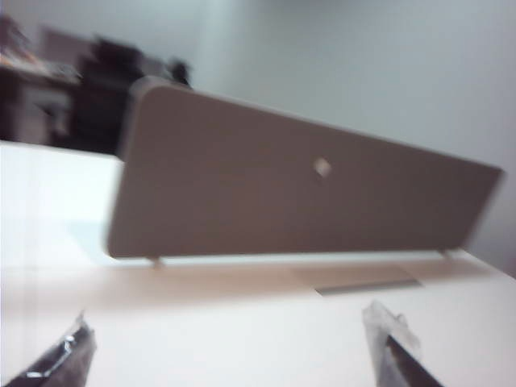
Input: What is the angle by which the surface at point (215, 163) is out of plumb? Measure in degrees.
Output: 3
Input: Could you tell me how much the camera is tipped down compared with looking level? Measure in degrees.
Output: 16
